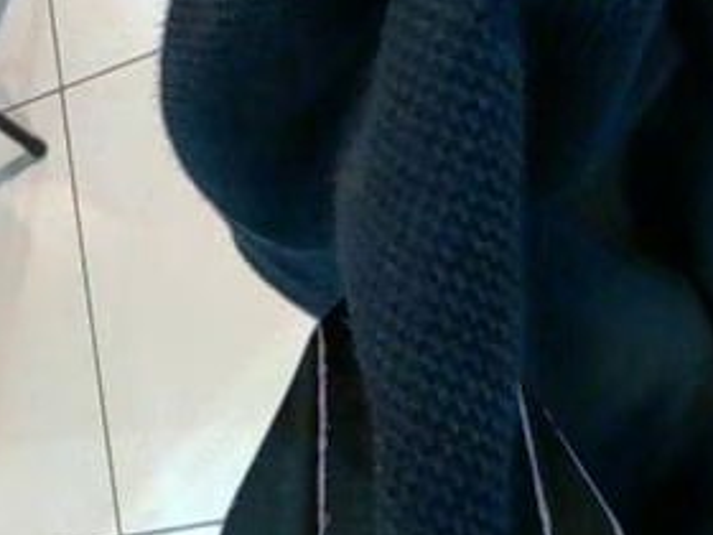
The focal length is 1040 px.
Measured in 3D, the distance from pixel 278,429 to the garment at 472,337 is 0.025 m.
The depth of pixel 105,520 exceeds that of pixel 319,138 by 0.999 m.
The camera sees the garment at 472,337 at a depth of 0.066 m.
